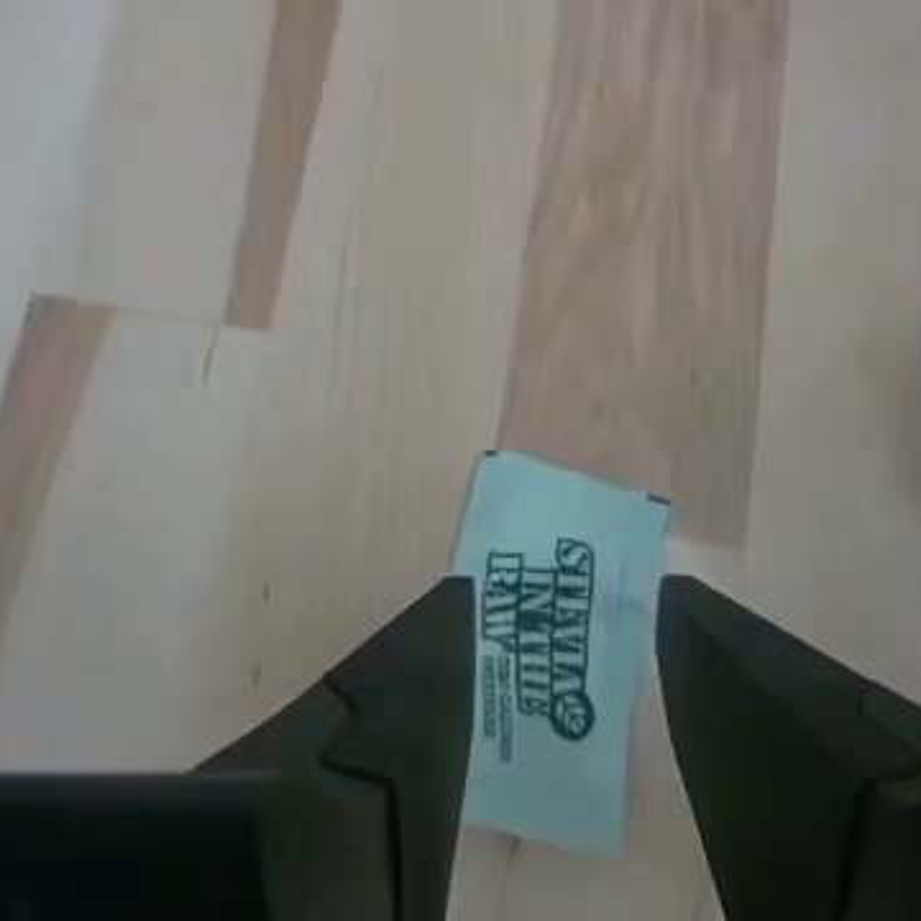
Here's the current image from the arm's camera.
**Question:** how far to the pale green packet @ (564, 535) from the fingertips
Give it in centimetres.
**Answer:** 3.3

